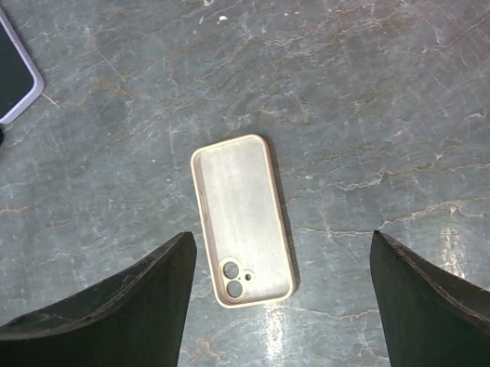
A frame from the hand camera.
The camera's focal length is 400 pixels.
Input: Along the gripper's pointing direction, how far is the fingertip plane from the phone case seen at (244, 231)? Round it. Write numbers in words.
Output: five inches
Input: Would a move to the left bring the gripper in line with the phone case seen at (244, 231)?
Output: yep
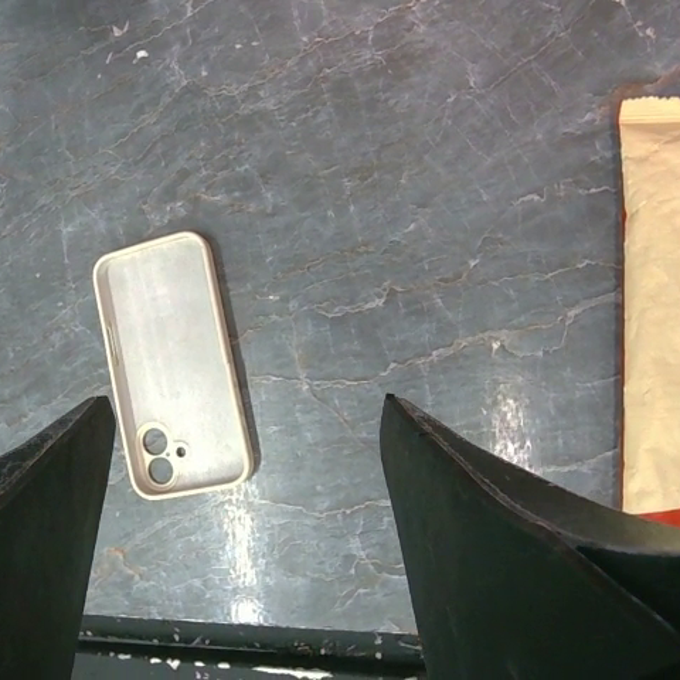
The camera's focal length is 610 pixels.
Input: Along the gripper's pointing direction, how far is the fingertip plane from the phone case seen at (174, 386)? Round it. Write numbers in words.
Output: five inches
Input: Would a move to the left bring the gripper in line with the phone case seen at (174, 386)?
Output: yep
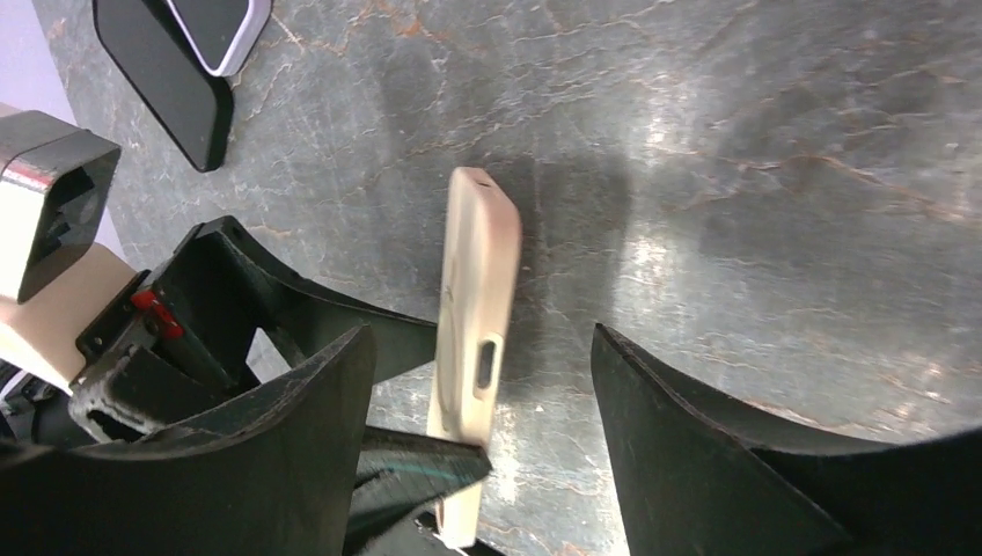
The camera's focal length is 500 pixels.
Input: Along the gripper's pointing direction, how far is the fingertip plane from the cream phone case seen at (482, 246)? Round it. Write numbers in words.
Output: one inch
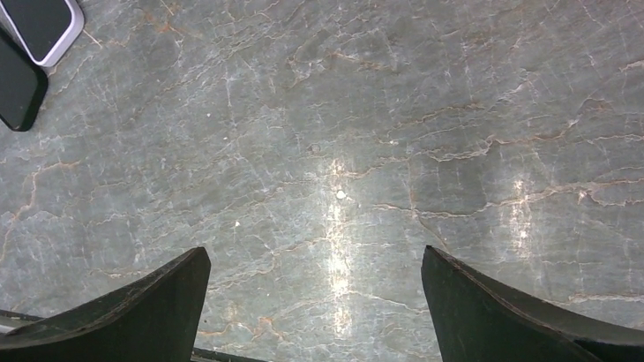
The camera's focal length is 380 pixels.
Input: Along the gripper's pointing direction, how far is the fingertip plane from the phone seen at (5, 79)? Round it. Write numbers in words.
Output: eleven inches
